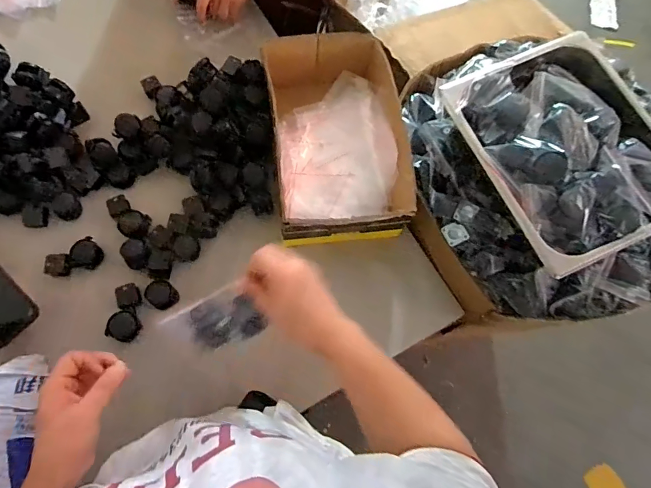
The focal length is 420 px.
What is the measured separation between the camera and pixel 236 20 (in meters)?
0.860

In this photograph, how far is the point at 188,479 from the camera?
12.77 inches

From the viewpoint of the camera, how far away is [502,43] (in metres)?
0.815

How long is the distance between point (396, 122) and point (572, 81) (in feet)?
0.872

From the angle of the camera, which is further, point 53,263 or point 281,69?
point 281,69

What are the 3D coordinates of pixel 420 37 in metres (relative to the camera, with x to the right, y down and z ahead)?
(0.208, -0.455, 0.936)

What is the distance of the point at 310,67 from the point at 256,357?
530 millimetres

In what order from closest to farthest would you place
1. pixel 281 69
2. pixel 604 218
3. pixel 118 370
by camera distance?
pixel 118 370, pixel 604 218, pixel 281 69

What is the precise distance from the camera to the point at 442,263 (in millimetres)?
711

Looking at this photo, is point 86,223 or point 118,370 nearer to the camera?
point 118,370

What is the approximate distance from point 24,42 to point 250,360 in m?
0.786

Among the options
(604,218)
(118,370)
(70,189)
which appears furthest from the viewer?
(70,189)

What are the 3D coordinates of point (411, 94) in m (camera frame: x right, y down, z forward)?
(0.161, -0.283, 0.799)

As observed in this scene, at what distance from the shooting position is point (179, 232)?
691 millimetres

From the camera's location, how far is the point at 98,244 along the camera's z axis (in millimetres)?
677

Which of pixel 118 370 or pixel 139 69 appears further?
pixel 139 69

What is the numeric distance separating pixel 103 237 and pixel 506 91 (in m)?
0.685

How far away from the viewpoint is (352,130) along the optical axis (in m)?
0.774

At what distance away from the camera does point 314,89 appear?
0.811 meters

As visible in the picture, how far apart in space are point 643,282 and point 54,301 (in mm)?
926

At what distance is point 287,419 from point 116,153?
1.724ft

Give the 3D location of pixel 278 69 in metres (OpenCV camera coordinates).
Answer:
(-0.090, -0.327, 0.773)

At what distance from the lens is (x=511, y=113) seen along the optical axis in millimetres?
636
